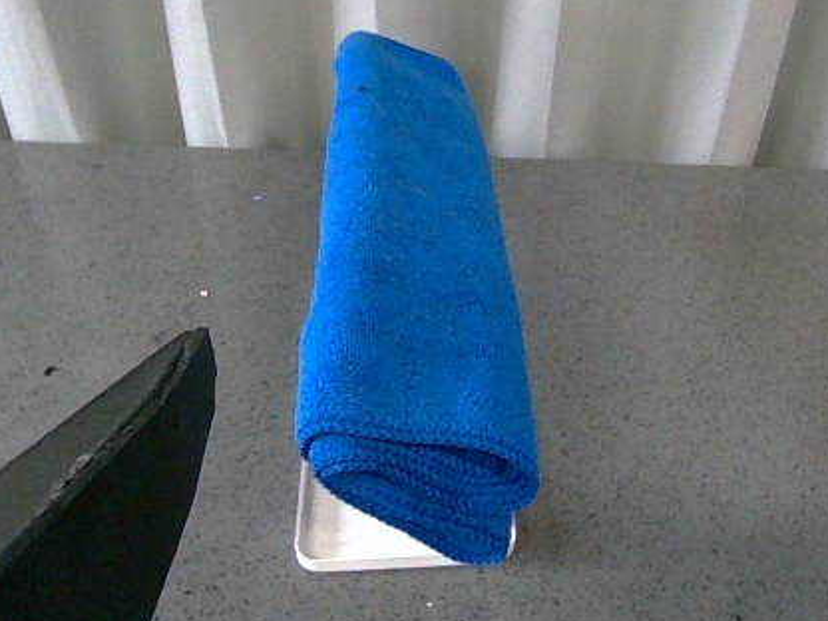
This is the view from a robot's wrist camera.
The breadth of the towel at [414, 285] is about 9.4 cm.
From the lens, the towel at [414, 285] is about 34.7 cm away.
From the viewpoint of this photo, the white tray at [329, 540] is 38.6 cm away.
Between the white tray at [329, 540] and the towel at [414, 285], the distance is 14.2 cm.
